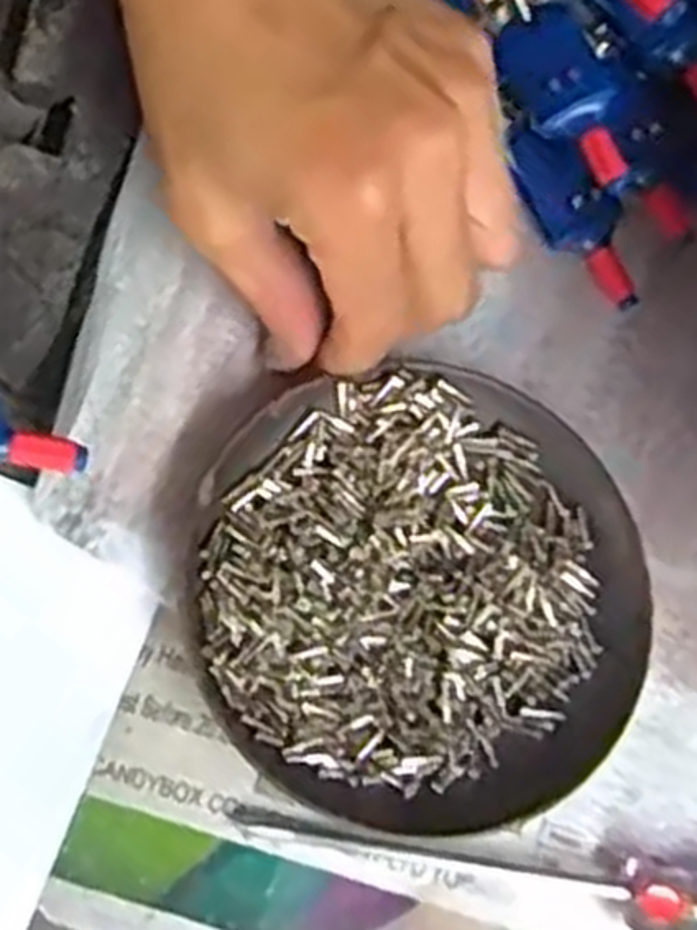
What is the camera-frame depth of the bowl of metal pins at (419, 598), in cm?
32.1
